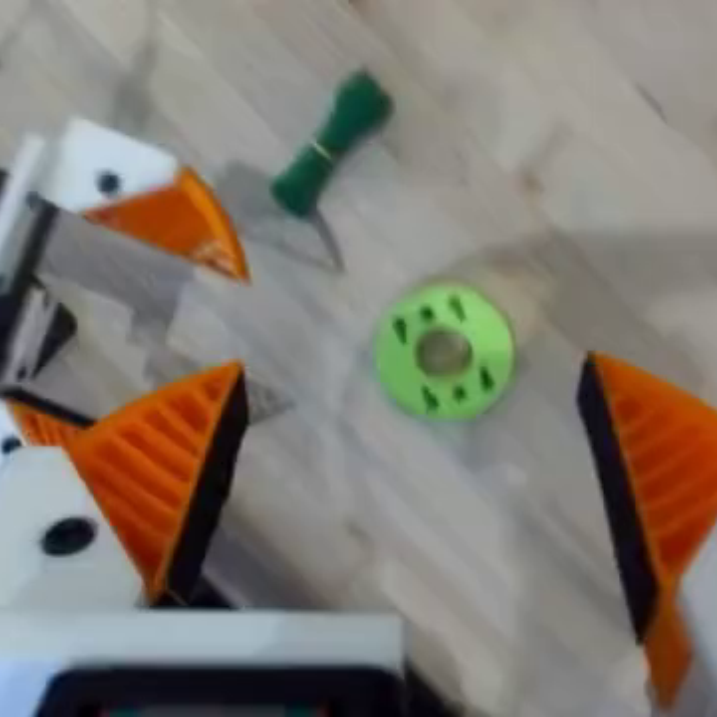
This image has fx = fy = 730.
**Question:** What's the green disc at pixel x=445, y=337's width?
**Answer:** 3.5 inches

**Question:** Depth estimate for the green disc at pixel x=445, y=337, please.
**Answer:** 19.0 inches

